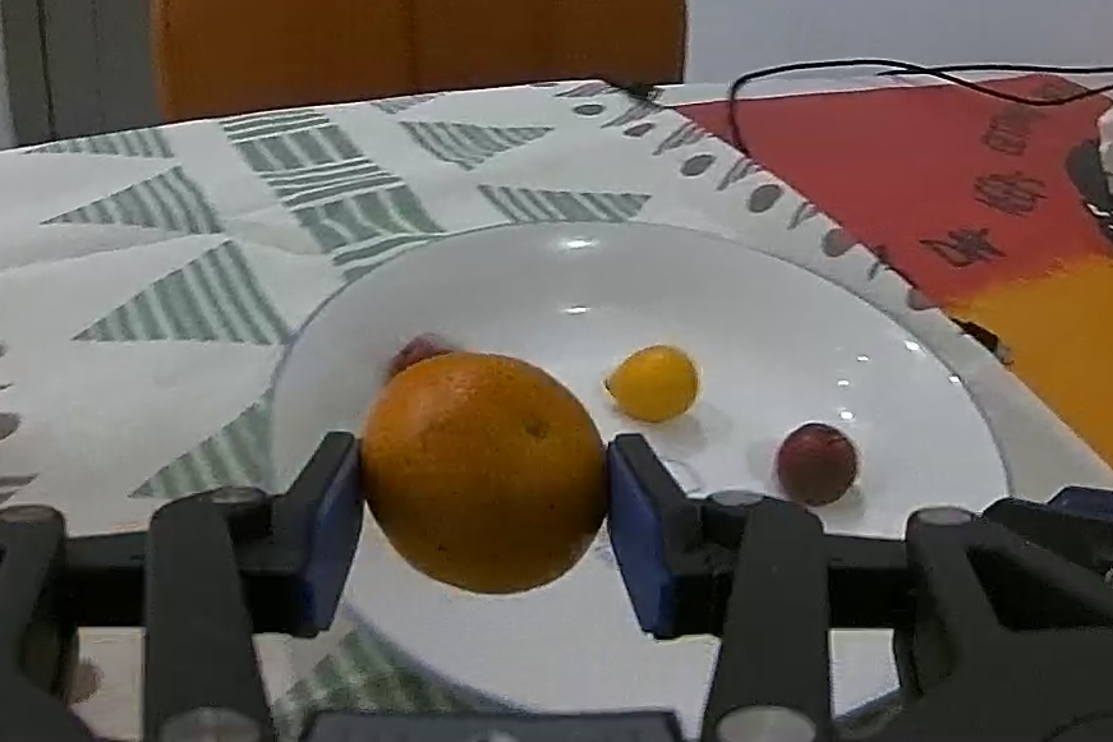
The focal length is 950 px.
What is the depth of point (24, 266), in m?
0.350
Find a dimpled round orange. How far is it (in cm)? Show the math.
Location: (483, 473)
Endpoints: (462, 590), (505, 355)
Size in the image = sqrt((505 - 462)**2 + (590 - 355)**2) = 239 px
Actual size ~ 3.5 cm
Depth = focal length * actual size / size in the image = 950 * 3.5 / 239 = 13.9 cm
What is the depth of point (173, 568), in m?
0.084
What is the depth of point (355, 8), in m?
0.750
